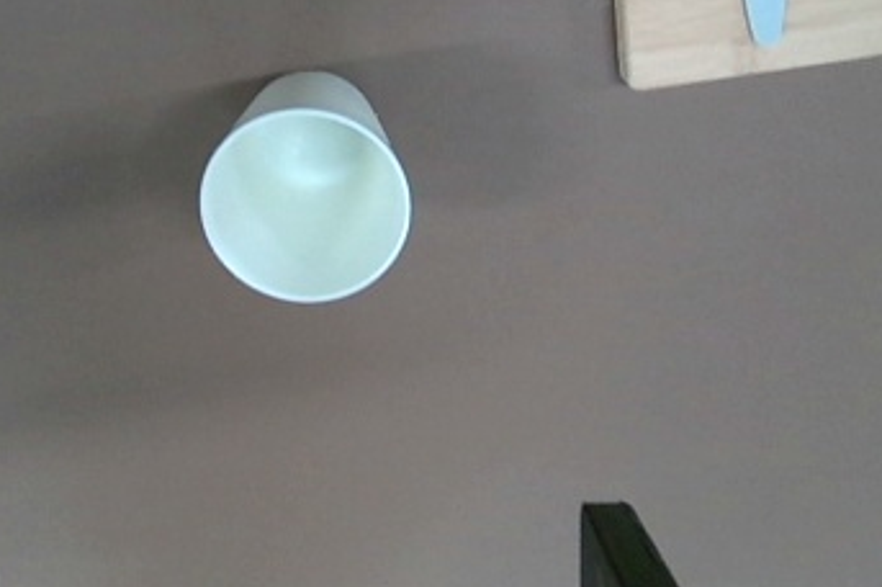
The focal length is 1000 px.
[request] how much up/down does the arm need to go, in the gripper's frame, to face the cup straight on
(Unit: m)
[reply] Up by 0.013 m
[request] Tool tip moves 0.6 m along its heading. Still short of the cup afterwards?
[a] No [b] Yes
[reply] [a]
